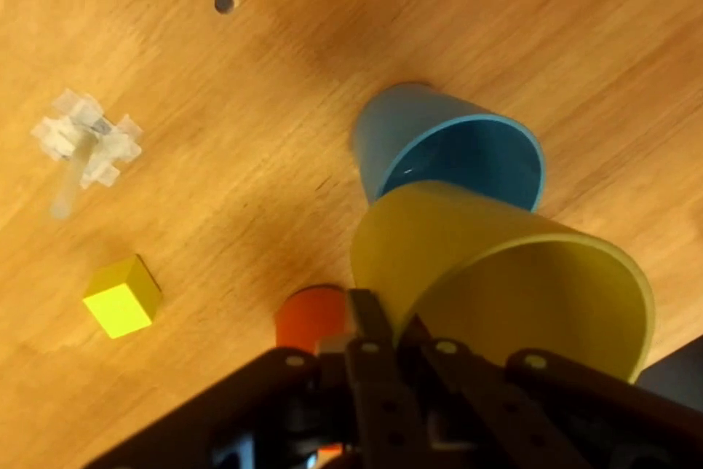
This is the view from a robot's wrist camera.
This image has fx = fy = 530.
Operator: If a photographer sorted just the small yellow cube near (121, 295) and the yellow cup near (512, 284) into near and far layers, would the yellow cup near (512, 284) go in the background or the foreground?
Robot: the foreground
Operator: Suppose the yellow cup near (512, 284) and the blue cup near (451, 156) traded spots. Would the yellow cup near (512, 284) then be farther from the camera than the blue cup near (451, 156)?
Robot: yes
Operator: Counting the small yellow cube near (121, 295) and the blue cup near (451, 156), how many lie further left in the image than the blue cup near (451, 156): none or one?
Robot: one
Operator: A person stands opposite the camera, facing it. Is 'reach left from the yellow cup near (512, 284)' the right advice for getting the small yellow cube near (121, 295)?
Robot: no
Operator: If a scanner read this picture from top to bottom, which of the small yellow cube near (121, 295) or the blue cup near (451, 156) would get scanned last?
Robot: the small yellow cube
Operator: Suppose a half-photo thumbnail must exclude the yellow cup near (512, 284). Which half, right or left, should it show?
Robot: left
